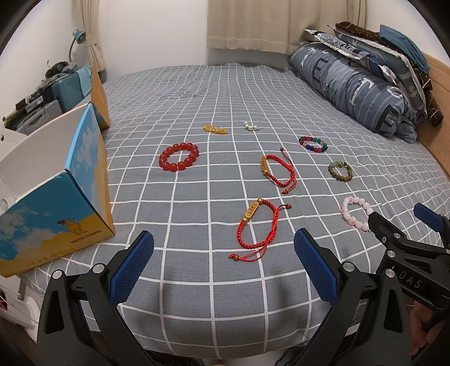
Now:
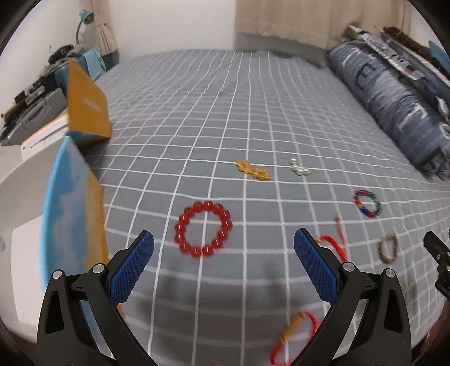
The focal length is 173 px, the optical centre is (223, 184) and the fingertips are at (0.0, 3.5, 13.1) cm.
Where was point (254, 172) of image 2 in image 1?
[216, 130]
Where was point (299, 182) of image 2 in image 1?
[251, 134]
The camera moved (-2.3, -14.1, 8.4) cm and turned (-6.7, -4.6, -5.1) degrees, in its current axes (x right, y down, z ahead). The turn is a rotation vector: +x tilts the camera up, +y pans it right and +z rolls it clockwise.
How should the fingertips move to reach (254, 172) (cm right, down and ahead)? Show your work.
In image 1: (216, 130)
Lens distortion: small
Corrected for the turn = (216, 130) rotated by (6.7, 4.6, 5.1) degrees = (236, 107)
Parallax in y = 107 - 172 = -65 px
Pixels from centre = 107 - 184 = -77 px
Depth = (focal length * move down - pixels from centre * move ahead) / parallax = (173 * (-14.1) - (-77) * 8.4) / (-65) = (-2439.3 - (-646.8)) / (-65) = -1792.5 / (-65) = 27.6 cm
Right of the camera = (x - centre x) * depth / focal length = (254 - 223) * 27.6 / 173 = 4.9 cm
Down from the camera = (y - centre y) * depth / focal length = (172 - 184) * 27.6 / 173 = -1.9 cm
From the fingertips = (right, down, depth) - fingertips = (4.9, -1.9, 27.6) - (0.0, 3.5, 13.1) = (4.9, -5.4, 14.5) cm
Would closing now pinch that exact spot? no
